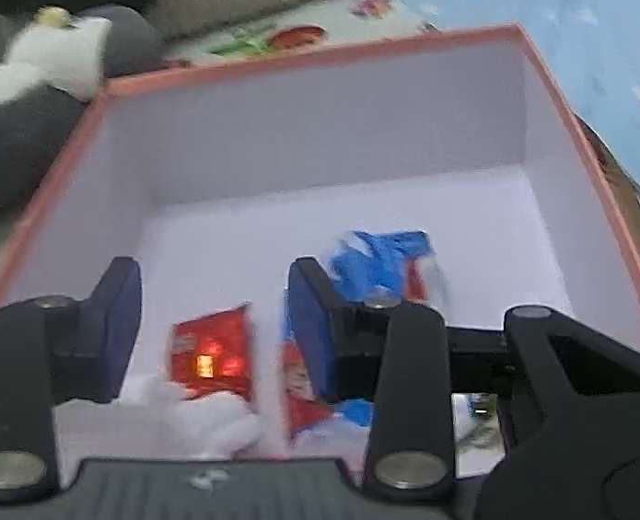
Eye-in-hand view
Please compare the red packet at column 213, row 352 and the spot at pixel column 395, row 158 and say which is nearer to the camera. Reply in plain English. The nearer one is the red packet at column 213, row 352.
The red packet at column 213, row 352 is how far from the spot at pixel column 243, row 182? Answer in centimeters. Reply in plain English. That's roughly 16.3 cm.
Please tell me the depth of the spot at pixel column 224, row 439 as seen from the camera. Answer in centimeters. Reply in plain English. Close to 33.1 cm.
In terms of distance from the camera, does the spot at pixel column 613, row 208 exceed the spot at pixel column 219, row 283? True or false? false
